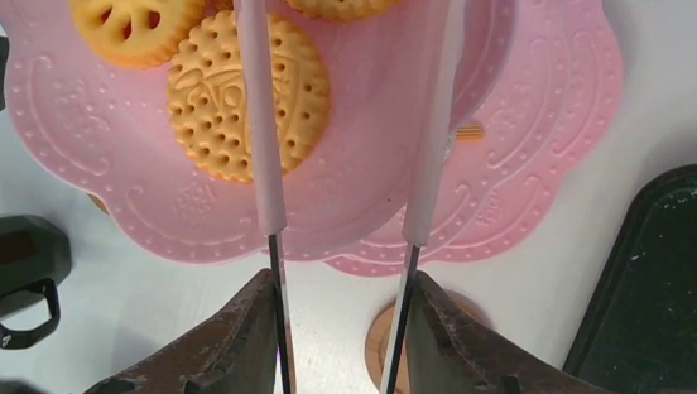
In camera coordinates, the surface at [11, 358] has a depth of 19.1 inches.
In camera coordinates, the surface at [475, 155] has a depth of 9.2 inches.
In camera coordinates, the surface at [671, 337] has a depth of 12.9 inches.
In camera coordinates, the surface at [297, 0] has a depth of 5.8 inches.
